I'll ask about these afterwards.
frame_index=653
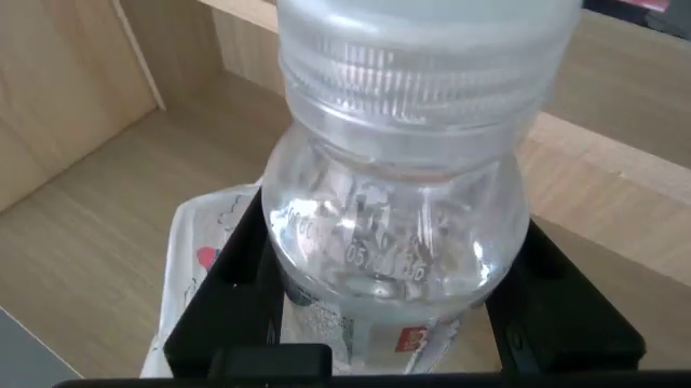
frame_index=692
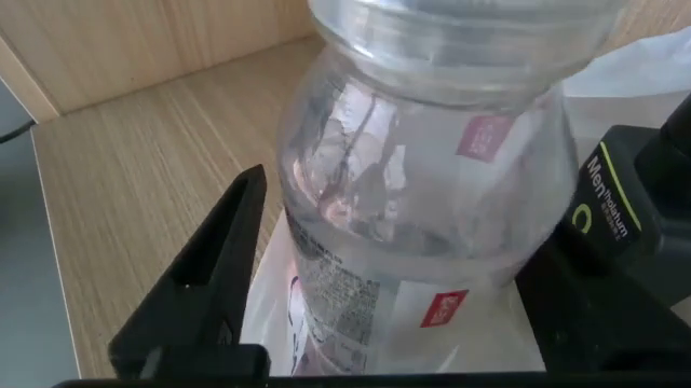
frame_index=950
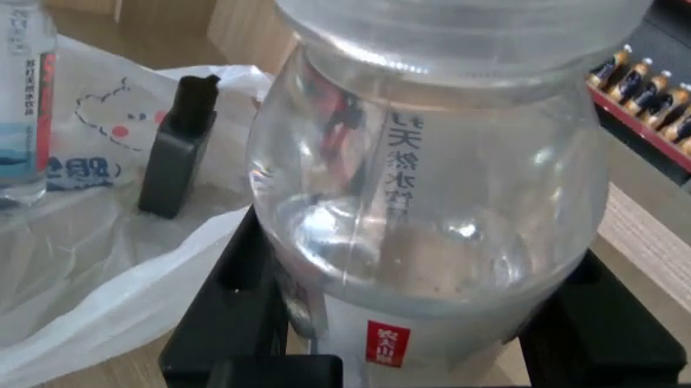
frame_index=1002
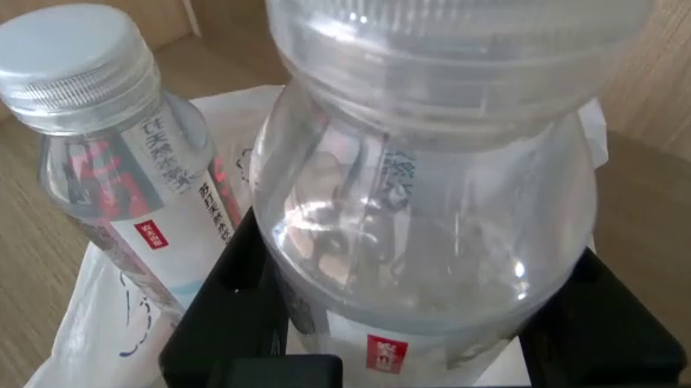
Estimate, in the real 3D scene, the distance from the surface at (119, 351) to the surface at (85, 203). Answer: About 8.9 cm.
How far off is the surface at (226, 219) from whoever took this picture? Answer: About 16.3 cm.
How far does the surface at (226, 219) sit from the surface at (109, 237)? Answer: About 4.3 cm.
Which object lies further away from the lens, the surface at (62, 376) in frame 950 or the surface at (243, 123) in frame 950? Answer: The surface at (243, 123) in frame 950.
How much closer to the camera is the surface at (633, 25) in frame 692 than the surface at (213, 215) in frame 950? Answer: 13.5 cm.
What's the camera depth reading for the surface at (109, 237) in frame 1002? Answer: About 13.3 cm.
